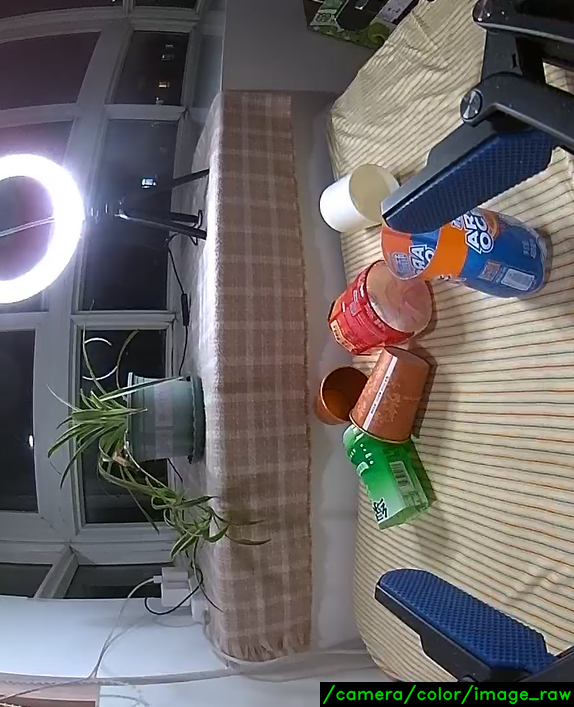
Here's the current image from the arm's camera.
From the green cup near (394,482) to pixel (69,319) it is 110.4 cm.
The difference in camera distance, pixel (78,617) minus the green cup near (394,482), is 18.2 cm.
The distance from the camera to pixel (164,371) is 126.3 cm.
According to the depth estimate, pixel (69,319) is 112.4 cm from the camera.
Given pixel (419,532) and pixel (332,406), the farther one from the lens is pixel (332,406).
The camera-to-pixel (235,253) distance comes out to 55.0 cm.
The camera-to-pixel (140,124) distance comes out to 135.6 cm.
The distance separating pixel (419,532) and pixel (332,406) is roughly 18.4 cm.
